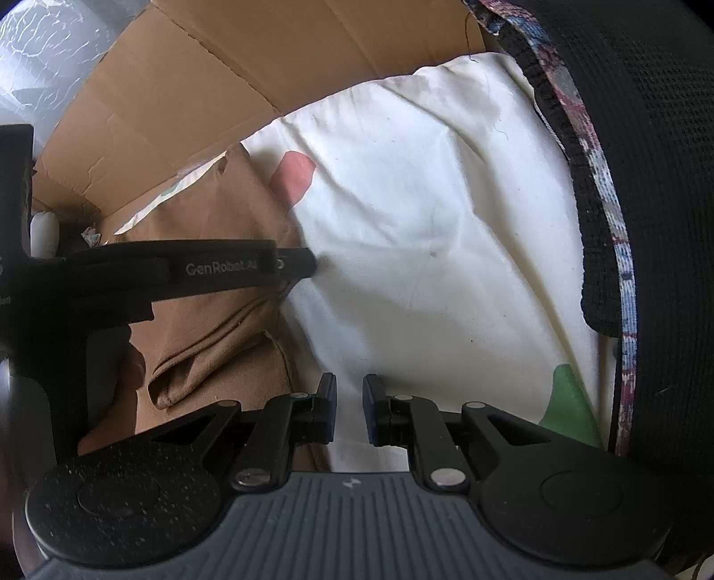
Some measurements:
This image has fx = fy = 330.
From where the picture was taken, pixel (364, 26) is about 0.212m away.
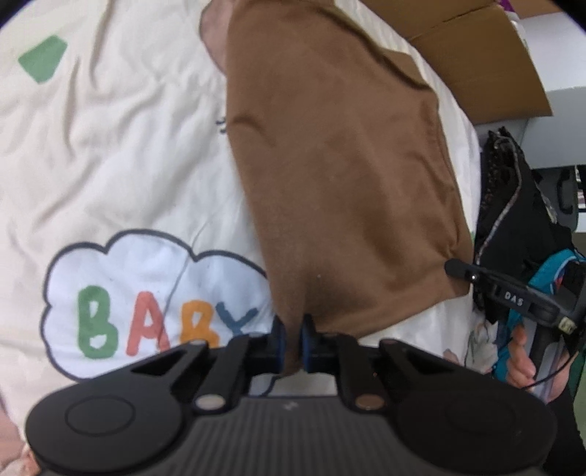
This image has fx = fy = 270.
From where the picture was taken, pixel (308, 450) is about 0.044m away.
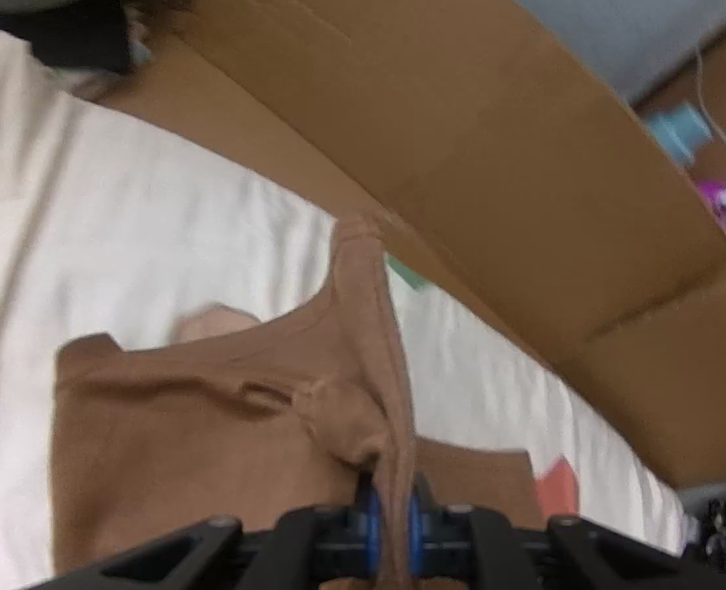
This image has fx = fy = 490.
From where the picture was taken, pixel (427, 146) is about 0.370m away.
